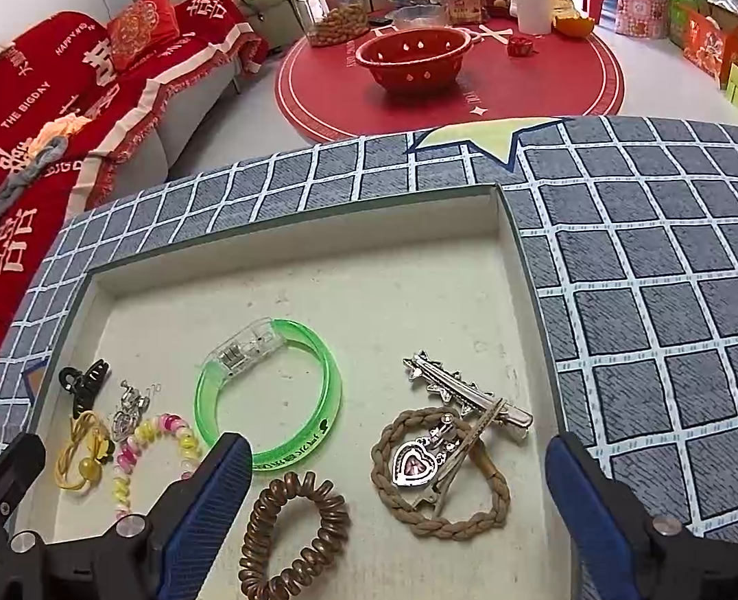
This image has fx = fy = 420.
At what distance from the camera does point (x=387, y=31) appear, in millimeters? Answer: About 859 mm
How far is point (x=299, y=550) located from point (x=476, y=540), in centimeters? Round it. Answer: About 7 cm
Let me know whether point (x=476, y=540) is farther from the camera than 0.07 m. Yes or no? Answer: Yes
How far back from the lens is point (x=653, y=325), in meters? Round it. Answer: About 0.17 m
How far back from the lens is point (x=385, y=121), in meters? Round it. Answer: About 0.57 m
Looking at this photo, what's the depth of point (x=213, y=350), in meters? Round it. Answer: About 0.23 m
